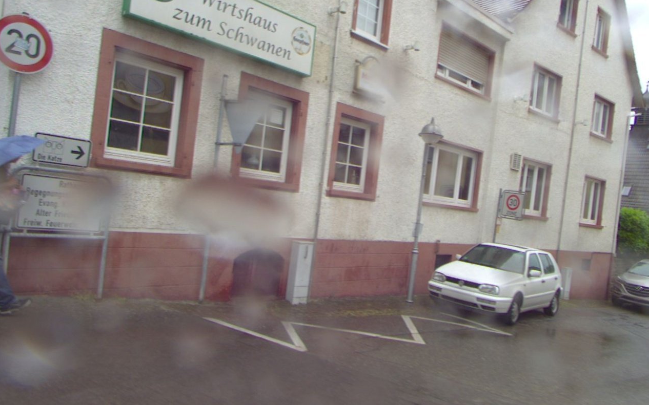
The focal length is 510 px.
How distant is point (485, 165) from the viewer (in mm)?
12828

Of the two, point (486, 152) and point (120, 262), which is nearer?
point (120, 262)

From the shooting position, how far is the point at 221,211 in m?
7.52

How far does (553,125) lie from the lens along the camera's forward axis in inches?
572

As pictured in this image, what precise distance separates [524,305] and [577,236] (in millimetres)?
7697

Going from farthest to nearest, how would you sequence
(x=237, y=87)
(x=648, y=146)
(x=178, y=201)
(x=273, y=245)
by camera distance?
(x=648, y=146)
(x=273, y=245)
(x=237, y=87)
(x=178, y=201)

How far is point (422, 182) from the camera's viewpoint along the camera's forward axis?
35.7ft

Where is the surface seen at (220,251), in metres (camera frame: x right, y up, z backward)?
(-1.54, -0.69, -7.55)

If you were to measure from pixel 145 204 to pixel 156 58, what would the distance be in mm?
1819

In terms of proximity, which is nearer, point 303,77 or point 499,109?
point 303,77

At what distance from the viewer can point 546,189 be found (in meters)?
14.9

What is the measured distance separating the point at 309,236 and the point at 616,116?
1378 cm

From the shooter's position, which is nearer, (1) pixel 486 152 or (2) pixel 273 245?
(2) pixel 273 245

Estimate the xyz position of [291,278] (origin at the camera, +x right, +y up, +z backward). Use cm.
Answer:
(-55, -122, -846)

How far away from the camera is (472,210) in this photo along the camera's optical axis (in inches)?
496

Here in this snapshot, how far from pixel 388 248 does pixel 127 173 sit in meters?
5.55

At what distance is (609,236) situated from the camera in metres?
17.5

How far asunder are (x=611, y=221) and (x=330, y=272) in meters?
13.1

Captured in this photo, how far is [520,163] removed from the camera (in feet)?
44.3

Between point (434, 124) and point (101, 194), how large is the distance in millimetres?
5966

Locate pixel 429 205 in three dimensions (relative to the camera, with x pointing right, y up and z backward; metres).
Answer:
(2.37, -0.06, -11.31)

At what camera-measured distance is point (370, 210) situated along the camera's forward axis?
981 cm

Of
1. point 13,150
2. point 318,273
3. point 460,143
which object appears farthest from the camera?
point 460,143
